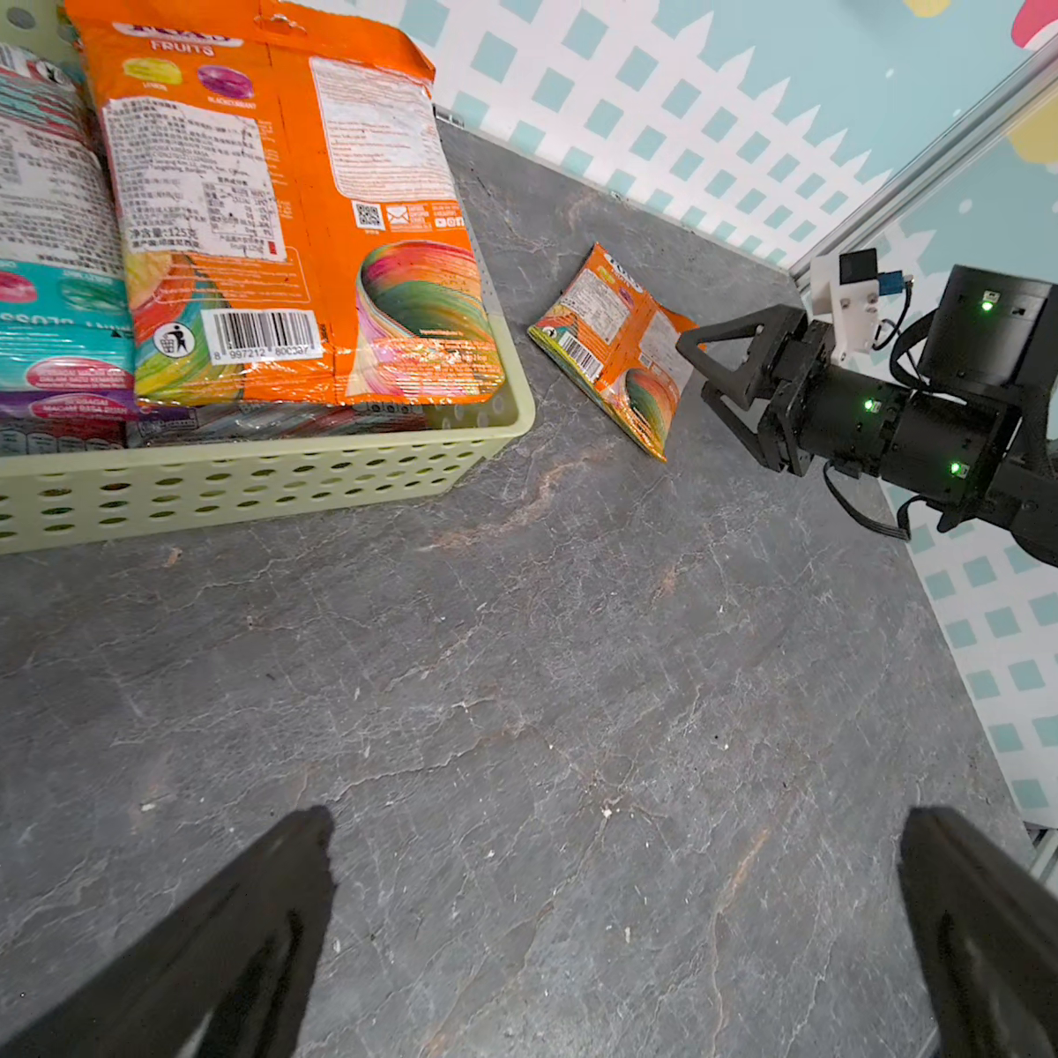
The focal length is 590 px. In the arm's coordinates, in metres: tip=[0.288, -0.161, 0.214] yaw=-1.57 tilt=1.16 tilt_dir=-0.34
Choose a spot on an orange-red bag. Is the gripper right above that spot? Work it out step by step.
Orange-red bag: at (304, 288)
Spot straight below the gripper: (301, 894)
Error right in the image ≈ -0.070 m
Error up in the image ≈ 0.186 m
Image right, in the arm's axes = (cos(yaw), sin(yaw)) = (cos(-1.57), sin(-1.57)) = (0.001, -1.000)
Image up, in the arm's axes = (-sin(yaw), cos(yaw)) = (1.000, 0.001)
Move = error right · image right + error up · image up = -0.070 · (0.001, -1.000) + 0.186 · (1.000, 0.001) = (0.186, 0.070) m
Goal = tip + move = (0.288, -0.161) + (0.186, 0.070) = (0.474, -0.091) m
Distance to move = √(0.186² + 0.070²) = 0.199 m
Lined up (within 0.02 m)? 0.199 ≥ 0.02, so no
